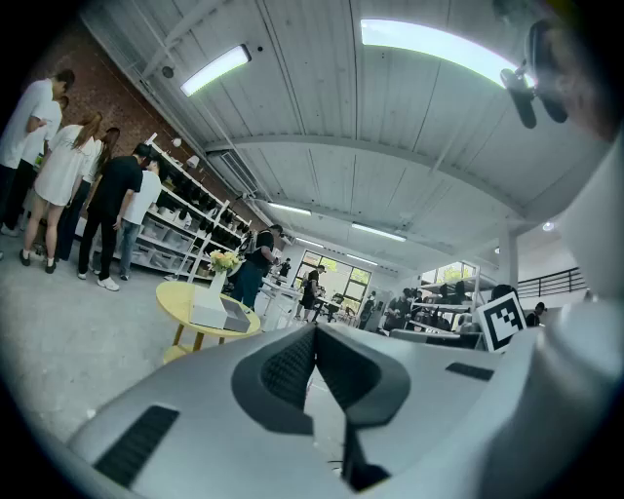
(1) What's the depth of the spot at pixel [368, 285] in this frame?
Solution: The depth is 488 centimeters.
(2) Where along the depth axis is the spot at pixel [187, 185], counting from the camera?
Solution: Estimated at 198 centimeters.
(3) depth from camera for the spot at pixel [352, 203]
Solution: Estimated at 296 centimeters.
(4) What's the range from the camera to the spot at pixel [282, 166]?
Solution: That's 260 centimeters.
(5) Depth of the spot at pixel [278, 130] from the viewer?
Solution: Estimated at 182 centimeters.
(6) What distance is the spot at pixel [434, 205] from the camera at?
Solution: Estimated at 196 centimeters.
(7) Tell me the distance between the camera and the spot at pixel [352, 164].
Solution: Looks like 200 centimeters.
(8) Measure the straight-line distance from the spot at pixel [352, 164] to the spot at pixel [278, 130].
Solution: The distance is about 124 centimeters.
